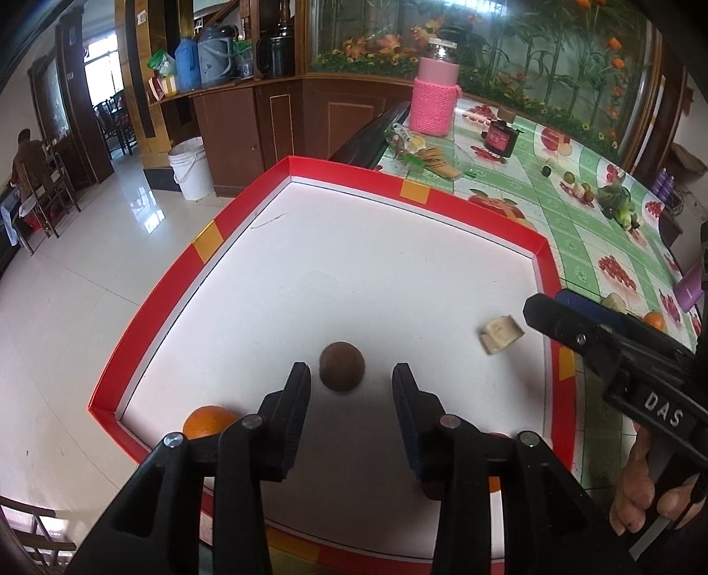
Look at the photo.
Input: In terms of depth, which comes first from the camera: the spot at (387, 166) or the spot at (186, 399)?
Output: the spot at (186, 399)
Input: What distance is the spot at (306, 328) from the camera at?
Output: 0.16 m
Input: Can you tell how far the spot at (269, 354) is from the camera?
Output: 0.15 m
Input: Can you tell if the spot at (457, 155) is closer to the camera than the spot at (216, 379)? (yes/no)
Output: no
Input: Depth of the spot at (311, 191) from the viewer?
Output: 0.24 m
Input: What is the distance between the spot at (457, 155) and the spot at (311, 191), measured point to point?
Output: 0.27 m
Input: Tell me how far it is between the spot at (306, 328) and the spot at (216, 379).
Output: 0.06 m
